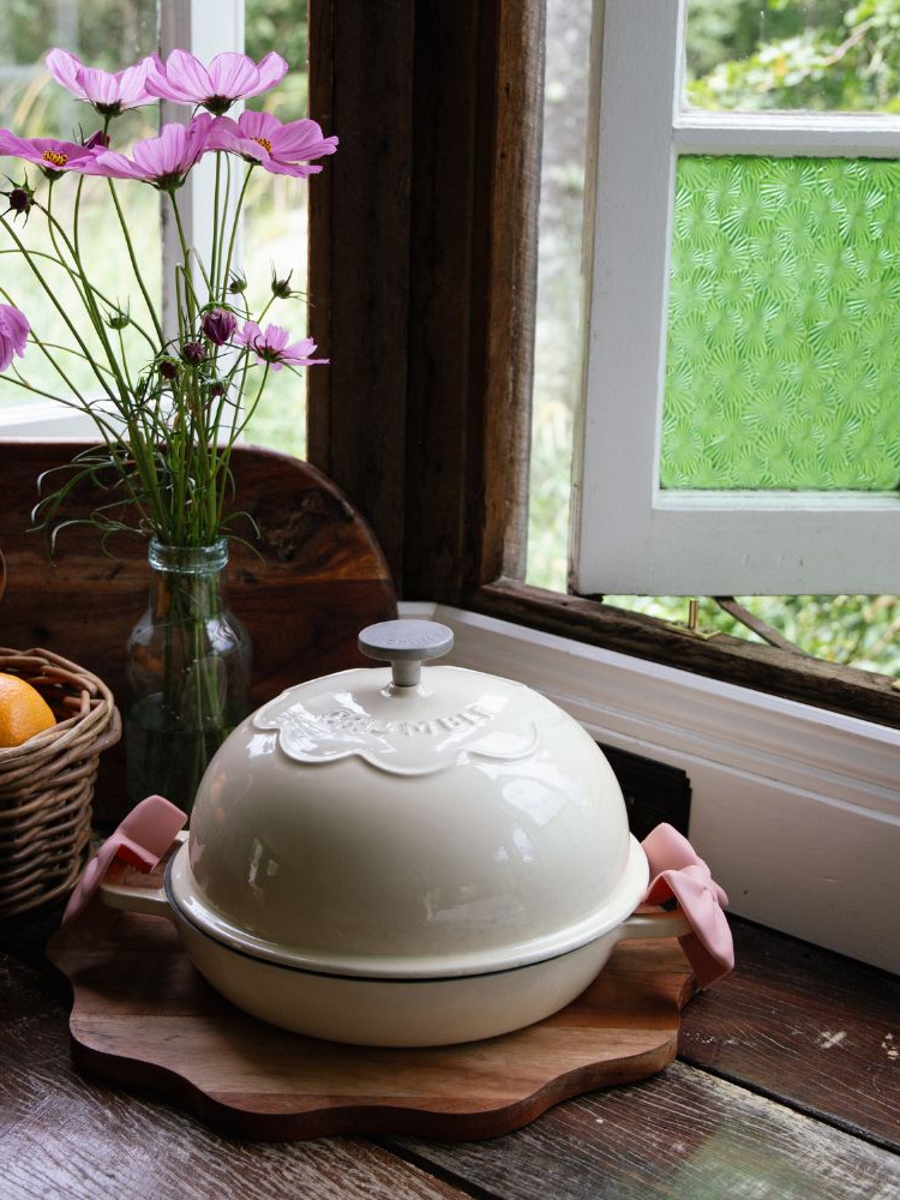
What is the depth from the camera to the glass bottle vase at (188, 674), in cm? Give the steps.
Edges: (193, 548), (186, 810)
Physical size parallel to the image plane ≈ 19.8 cm
Size in pixels = √((193 − 186)² + (810 − 548)²) = 262 px
Focal length ≈ 1480 px
Distance from the camera = focal length × physical size ÷ size in pixels = 1480 × 19.8 ÷ 262 = 111.8 cm
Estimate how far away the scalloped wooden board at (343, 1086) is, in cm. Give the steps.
Edges: (71, 1009), (676, 1058)
Physical size parallel to the image plane ≈ 36.7 cm
Size in pixels = √((676 − 71)² + (1058 − 1009)²) = 607 px
Distance from the camera = focal length × physical size ÷ size in pixels = 1480 × 36.7 ÷ 607 = 89.5 cm
